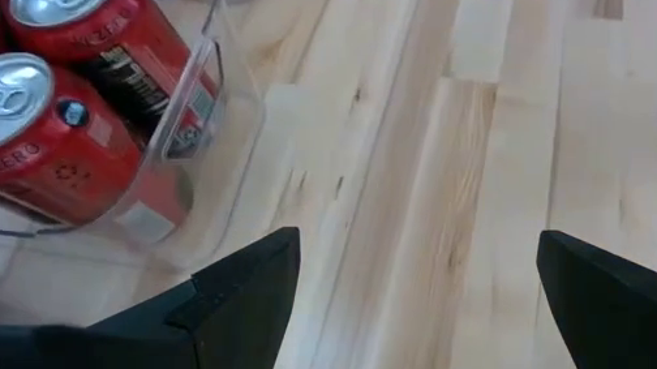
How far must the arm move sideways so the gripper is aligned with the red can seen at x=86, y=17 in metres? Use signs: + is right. -0.157
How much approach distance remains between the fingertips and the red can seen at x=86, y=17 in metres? 0.124
